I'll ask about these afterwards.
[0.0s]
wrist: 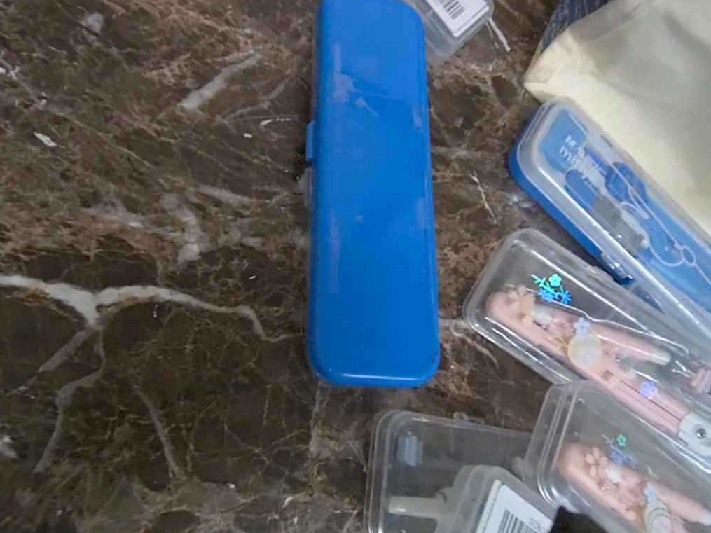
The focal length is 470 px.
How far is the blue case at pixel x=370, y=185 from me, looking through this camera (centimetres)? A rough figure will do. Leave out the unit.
19
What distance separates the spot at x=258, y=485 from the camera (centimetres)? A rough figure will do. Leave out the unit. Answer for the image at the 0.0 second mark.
16
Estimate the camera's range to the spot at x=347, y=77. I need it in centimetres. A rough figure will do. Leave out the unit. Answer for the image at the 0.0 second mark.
20
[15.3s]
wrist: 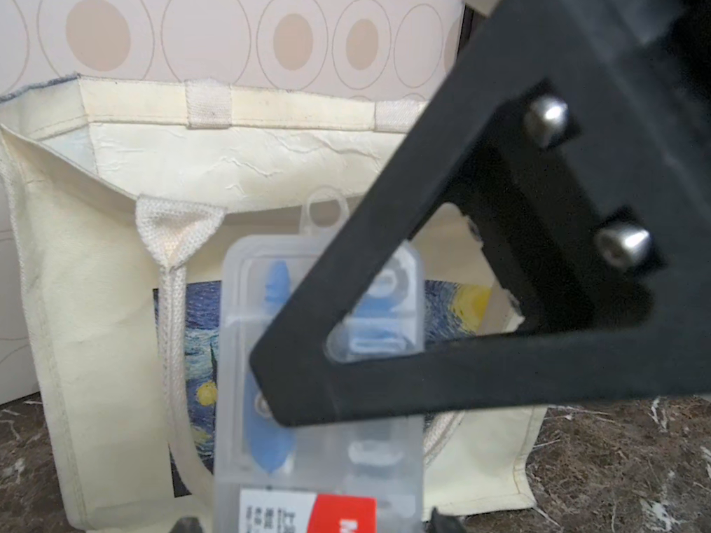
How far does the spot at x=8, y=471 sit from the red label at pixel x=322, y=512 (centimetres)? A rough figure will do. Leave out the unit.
43
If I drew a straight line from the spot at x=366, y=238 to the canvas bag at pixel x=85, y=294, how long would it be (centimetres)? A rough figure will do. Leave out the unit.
21
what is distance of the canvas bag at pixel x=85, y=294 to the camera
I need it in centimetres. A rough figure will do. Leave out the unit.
23
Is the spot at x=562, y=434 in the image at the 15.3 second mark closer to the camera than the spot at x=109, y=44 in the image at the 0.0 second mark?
Nope
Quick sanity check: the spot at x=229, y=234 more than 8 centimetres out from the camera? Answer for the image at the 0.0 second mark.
Yep
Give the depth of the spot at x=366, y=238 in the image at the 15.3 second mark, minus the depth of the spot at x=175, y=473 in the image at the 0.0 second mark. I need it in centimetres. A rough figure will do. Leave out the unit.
-7
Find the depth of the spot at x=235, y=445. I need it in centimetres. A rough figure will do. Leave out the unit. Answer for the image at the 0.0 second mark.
16
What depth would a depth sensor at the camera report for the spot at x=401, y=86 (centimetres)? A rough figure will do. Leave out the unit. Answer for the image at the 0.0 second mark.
21
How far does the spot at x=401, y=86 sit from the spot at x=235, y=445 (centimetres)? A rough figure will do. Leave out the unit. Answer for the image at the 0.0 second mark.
15
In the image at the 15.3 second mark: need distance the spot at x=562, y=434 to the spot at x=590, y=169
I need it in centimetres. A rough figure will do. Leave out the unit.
49
